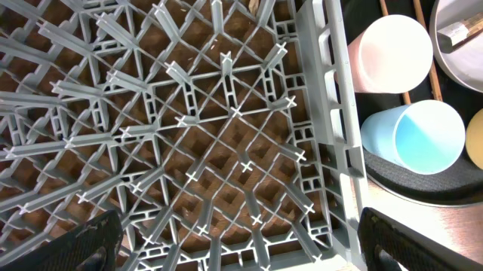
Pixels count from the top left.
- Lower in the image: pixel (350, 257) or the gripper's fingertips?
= pixel (350, 257)
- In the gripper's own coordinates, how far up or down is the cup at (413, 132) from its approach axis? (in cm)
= down: 5.4
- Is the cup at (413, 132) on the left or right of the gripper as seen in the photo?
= right
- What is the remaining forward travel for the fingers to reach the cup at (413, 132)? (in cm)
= 19.6
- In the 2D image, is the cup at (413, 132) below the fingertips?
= no
